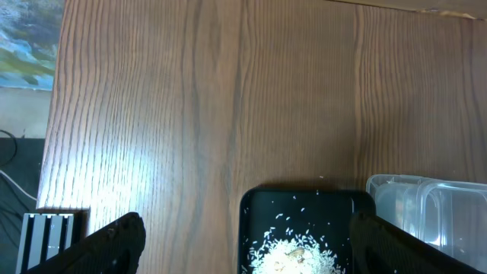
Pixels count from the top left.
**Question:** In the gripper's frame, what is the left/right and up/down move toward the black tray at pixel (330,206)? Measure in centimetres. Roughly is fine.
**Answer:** 13 cm to the right, then 18 cm down

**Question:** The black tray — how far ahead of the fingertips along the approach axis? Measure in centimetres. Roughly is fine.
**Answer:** Around 22 cm

